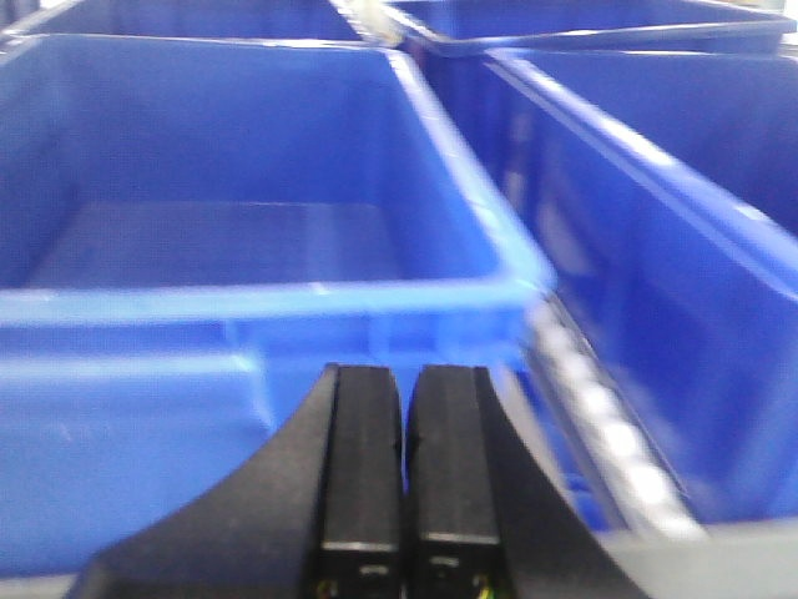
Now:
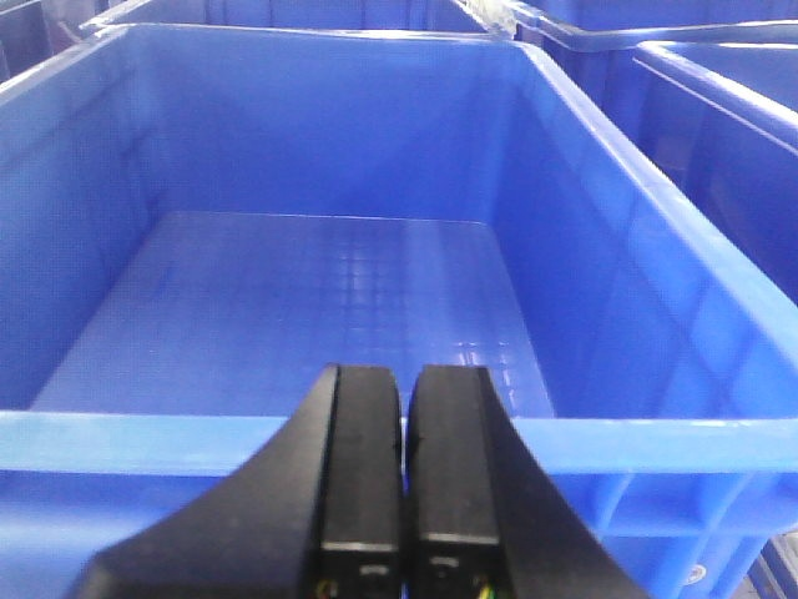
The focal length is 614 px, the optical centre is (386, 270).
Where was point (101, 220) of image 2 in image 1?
[24, 209]
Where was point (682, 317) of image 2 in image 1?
[470, 248]
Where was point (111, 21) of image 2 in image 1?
[26, 32]
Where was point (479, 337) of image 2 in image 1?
hidden
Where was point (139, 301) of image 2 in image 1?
[62, 279]
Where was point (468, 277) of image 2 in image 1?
[356, 250]
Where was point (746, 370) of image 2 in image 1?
[494, 273]
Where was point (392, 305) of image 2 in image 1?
[289, 274]
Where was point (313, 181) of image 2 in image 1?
[219, 173]
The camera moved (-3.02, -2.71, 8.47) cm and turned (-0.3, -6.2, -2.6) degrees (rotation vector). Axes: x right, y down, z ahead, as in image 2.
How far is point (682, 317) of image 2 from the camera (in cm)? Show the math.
In image 1: (470, 248)
Lens distortion: small
With the camera's turn undone = (470, 248) rotated by (0.3, 6.2, 2.6) degrees = (540, 250)
Parallax in x = 540 - 682 = -142 px
Pixels from centre = 540 - 386 = 154 px
Depth = (focal length × move right - pixels from centre × move ahead) / parallax = (614 × (-3.02) - 154 × 8.47) / (-142) = (-1854.28 - 1304.38) / (-142) = -3158.66 / (-142) = 22.2 cm
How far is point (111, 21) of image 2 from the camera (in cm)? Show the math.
In image 1: (26, 32)
Lens distortion: small
With the camera's turn undone = (26, 32) rotated by (0.3, 6.2, 2.6) degrees = (120, 27)
Parallax in x = 120 - 111 = 9 px, too small to triangulate
Depth ≈ 52.9 cm
